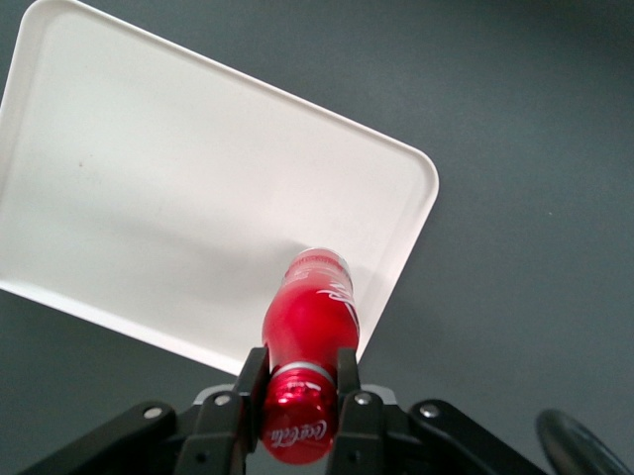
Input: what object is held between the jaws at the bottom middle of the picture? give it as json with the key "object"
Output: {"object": "coca-cola bottle"}
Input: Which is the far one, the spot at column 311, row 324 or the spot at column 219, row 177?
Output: The spot at column 219, row 177.
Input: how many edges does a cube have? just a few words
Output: twelve edges
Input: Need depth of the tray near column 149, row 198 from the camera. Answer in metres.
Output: 0.342 metres.
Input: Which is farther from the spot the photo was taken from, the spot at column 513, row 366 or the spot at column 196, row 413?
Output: The spot at column 513, row 366.
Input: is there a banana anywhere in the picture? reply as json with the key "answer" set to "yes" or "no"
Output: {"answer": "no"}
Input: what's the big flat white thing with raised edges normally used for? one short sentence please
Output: it's normally used for carrying or holding things like food and dishes.
